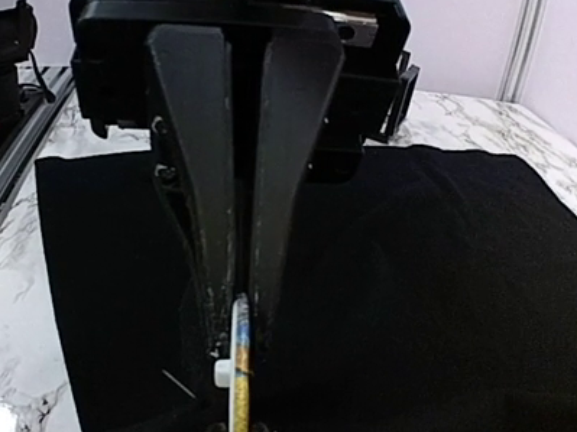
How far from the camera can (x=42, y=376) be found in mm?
228

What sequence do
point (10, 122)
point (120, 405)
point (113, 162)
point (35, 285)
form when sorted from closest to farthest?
1. point (120, 405)
2. point (35, 285)
3. point (113, 162)
4. point (10, 122)

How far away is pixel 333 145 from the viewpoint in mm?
164

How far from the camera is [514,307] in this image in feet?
1.079

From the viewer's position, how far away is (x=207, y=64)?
111mm

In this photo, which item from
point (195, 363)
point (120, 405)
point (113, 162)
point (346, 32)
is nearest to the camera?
point (346, 32)

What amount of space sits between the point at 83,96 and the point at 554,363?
1.028 ft

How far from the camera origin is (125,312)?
0.275 meters

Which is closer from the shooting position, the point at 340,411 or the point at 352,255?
the point at 340,411

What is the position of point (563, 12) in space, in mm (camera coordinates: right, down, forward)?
(447, -313, 660)

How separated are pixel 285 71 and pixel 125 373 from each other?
0.627 ft

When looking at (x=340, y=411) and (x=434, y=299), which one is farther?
(x=434, y=299)

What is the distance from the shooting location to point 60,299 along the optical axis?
27.3cm

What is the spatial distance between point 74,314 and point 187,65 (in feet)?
0.681

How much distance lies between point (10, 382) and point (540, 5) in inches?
34.11

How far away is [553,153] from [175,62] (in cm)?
64.1

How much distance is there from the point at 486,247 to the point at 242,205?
32.8cm

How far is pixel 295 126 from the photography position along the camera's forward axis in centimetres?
11.2

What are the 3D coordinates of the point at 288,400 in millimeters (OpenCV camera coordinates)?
(1, 94, 241)

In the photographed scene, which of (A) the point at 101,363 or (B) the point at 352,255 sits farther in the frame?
(B) the point at 352,255

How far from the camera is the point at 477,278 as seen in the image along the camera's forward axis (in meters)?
0.351

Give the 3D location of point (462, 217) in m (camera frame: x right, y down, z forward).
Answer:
(0.153, 0.002, 0.418)

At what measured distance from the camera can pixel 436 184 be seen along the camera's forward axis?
17.96 inches
